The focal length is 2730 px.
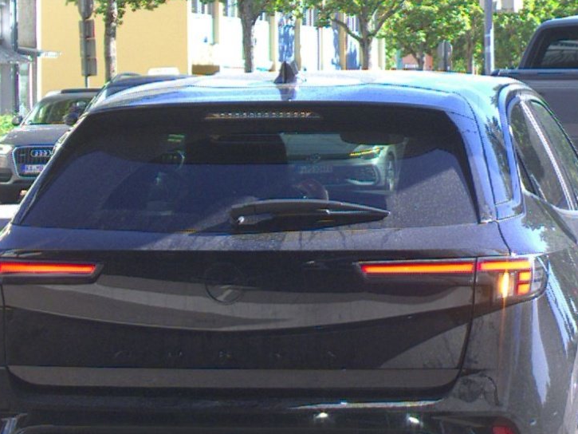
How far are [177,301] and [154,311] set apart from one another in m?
0.07

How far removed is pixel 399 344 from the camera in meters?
6.87

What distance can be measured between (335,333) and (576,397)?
616 mm

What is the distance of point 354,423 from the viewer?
674cm

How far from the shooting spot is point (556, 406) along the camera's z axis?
6.76 meters

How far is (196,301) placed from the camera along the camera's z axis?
6.81 metres

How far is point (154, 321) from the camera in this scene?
682 cm

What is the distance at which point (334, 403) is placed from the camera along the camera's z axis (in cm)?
685

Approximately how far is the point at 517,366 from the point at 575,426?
0.67 feet

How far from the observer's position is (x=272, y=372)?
22.1 feet

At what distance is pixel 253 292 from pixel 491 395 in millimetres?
639

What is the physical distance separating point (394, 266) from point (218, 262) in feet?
1.44

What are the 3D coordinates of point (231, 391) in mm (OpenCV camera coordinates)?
(-142, 429, 6803)

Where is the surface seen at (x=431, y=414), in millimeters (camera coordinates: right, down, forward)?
(349, 477, 6682)

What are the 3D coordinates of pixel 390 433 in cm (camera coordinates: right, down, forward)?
(25, 53, 672)

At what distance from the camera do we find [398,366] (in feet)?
22.0

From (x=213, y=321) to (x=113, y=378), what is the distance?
1.01 ft

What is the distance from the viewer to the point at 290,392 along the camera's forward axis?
676 centimetres
